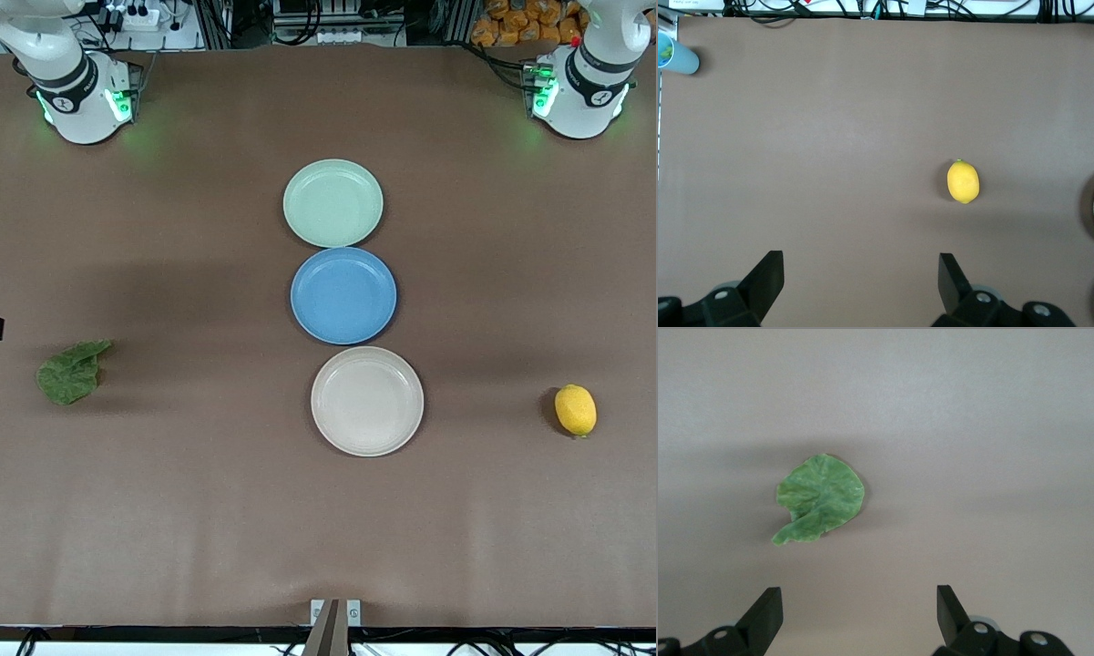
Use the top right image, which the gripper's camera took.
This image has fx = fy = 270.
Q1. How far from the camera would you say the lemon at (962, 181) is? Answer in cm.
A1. 52.9 cm.

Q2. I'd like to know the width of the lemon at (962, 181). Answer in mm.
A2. 65 mm.

